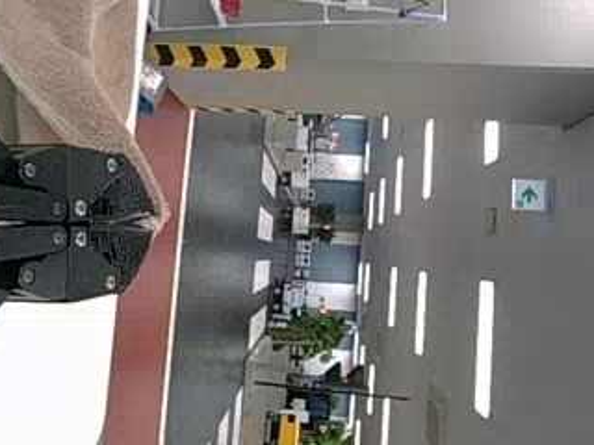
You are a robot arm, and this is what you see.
viewer distance to the surface at (x=90, y=369) (m) = 0.45
closest between the surface at (x=335, y=199) and the surface at (x=544, y=104) = surface at (x=544, y=104)
the surface at (x=515, y=347) vs the surface at (x=457, y=58) farther = surface at (x=515, y=347)
distance camera to the surface at (x=210, y=43) (m) = 2.17
camera-to-surface at (x=496, y=149) distance (m) = 3.97
the surface at (x=544, y=104)–the surface at (x=210, y=43) distance (m) = 2.02
